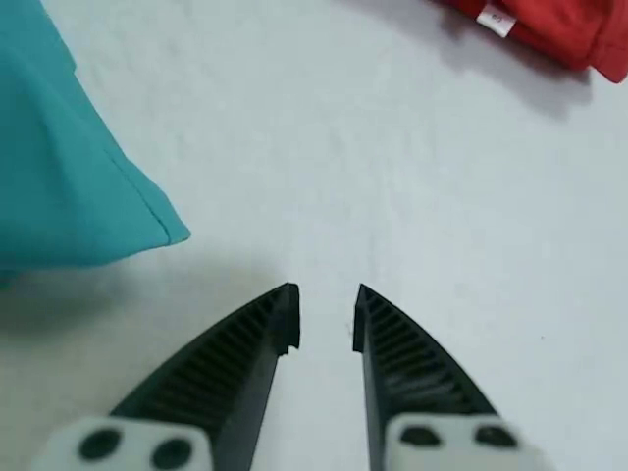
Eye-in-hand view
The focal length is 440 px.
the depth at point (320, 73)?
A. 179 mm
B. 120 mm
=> A. 179 mm
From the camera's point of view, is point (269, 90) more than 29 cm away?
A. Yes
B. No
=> B. No
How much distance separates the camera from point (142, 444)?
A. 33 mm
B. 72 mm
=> B. 72 mm
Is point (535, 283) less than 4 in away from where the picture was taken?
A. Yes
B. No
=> B. No
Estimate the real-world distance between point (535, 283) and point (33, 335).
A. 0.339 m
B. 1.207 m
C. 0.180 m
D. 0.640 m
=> C. 0.180 m
